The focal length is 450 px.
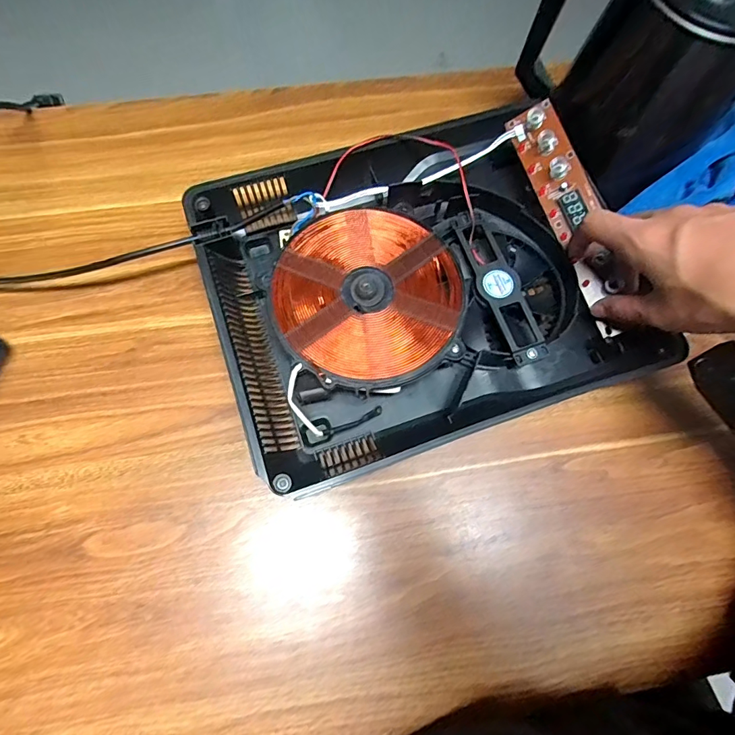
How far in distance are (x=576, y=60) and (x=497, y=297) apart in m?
0.23

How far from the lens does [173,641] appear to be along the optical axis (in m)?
0.33

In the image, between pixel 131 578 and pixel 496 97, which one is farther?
pixel 496 97

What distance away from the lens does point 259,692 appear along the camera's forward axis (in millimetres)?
318

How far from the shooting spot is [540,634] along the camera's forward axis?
0.33 meters

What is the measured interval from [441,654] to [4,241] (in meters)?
0.52

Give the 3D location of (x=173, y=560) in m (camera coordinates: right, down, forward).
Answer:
(-0.149, 0.148, 0.342)

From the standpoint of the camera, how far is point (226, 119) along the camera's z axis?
47.4 centimetres

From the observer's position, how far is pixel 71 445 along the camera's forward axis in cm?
36.4

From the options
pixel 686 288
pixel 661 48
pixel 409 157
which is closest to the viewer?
pixel 686 288

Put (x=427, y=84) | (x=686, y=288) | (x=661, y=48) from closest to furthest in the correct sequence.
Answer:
(x=686, y=288), (x=661, y=48), (x=427, y=84)

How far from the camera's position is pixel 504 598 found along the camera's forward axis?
1.113 ft

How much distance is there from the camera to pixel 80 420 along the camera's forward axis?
0.37m

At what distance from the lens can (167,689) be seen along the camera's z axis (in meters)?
0.32

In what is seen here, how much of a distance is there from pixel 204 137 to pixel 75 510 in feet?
1.23

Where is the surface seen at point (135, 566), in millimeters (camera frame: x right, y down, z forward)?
(-176, 152, 339)

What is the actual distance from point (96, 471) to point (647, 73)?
54.1cm

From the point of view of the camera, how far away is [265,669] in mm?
322

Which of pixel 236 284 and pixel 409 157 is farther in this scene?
pixel 409 157

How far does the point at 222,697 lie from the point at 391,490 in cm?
18.8

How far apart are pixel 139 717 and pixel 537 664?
285mm

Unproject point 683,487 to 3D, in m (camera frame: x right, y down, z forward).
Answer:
(0.262, 0.100, 0.370)

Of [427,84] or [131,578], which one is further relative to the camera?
[427,84]
